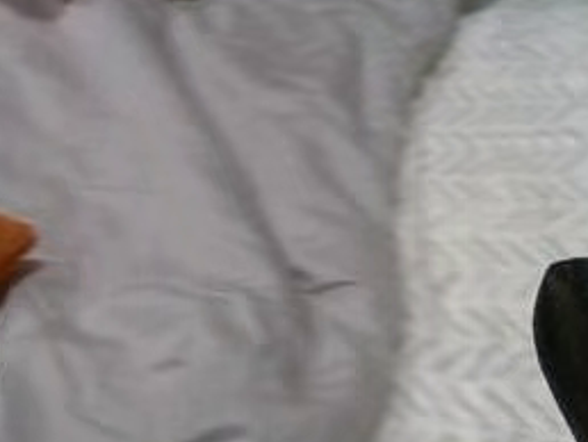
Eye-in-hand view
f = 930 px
<question>What's the distance from my viewpoint to the point at 324,279? Report lengths in m. Return JSON.</question>
<answer>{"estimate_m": 0.534}</answer>
<question>What's the distance from my viewpoint to the point at 69,228? Report lengths in m. Return JSON.</question>
<answer>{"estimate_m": 0.620}</answer>
<question>What's the distance from my viewpoint to the point at 140,256? Report lengths in m. Return JSON.</question>
<answer>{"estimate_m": 0.577}</answer>
<question>What's the distance from my viewpoint to the point at 322,345? Report lengths in m. Return JSON.</question>
<answer>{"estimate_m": 0.484}</answer>
